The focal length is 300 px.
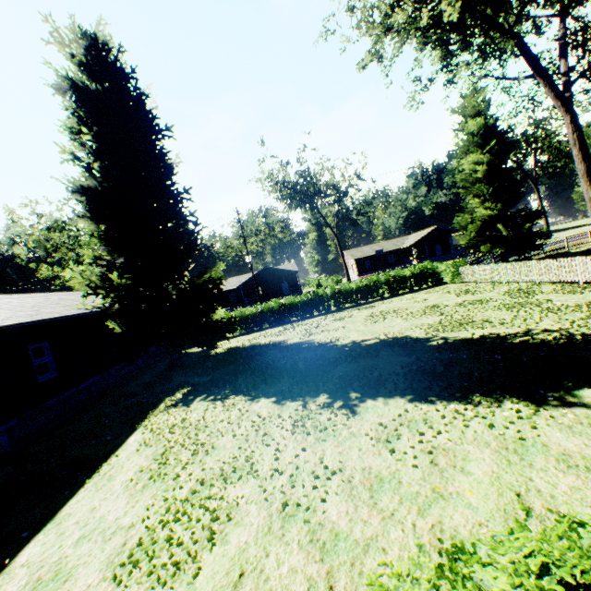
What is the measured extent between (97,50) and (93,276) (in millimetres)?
12448

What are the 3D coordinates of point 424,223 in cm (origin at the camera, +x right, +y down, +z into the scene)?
(3103, -1746, 7119)

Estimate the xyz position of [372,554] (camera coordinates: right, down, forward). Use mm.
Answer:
(1003, 3371, 3846)

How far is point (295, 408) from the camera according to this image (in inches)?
339

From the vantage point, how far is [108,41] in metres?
16.1

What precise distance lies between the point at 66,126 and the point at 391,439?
22.0 m

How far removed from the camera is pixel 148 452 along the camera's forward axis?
321 inches

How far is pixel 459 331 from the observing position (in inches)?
472

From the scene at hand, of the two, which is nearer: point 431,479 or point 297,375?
point 431,479

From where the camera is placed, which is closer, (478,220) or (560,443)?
(560,443)

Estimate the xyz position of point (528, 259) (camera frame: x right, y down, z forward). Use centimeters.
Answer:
(2065, -315, 2617)

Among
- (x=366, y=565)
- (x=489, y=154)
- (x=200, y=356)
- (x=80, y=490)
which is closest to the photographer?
(x=366, y=565)

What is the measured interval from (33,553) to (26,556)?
0.39 ft

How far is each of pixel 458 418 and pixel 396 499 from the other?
8.43ft

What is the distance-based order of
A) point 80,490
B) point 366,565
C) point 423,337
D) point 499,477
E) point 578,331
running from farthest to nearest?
point 423,337 > point 578,331 > point 80,490 > point 499,477 > point 366,565

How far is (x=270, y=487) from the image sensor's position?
5590 mm

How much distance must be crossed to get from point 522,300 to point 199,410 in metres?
15.4

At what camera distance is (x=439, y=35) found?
1628cm

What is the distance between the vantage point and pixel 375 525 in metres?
4.25

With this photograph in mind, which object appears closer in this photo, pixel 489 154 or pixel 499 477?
pixel 499 477

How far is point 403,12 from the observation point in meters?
16.7

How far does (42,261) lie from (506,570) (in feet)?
343

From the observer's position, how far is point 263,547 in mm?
4344
